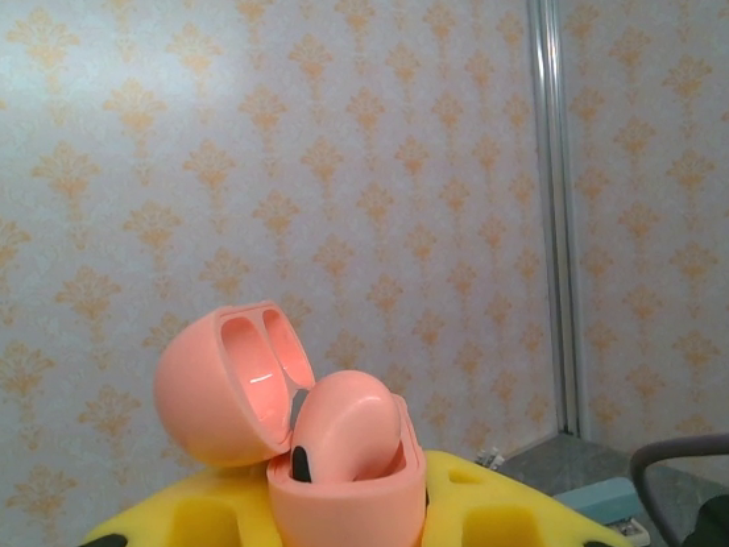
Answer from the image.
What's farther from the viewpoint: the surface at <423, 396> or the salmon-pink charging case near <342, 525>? That's the surface at <423, 396>.
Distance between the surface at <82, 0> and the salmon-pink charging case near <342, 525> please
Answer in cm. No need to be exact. I get 60 centimeters.
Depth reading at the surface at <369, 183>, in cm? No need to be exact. It's about 69 centimeters away.
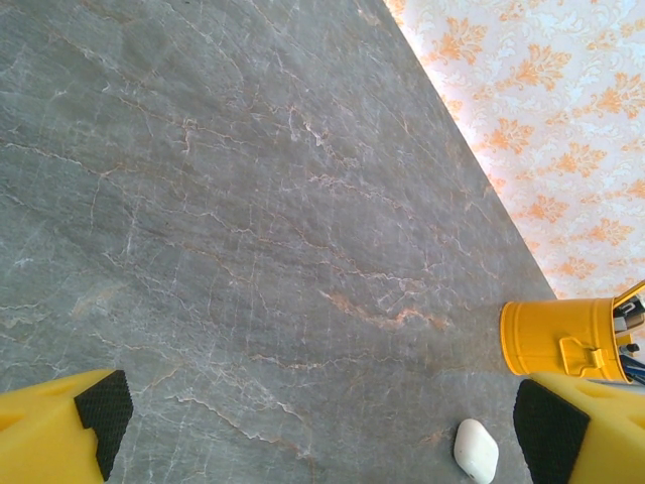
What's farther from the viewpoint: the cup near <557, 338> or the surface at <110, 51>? That's the cup near <557, 338>.
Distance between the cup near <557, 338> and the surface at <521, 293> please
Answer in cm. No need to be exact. I get 13 centimeters.
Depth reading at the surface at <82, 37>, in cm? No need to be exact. It's about 19 centimeters away.
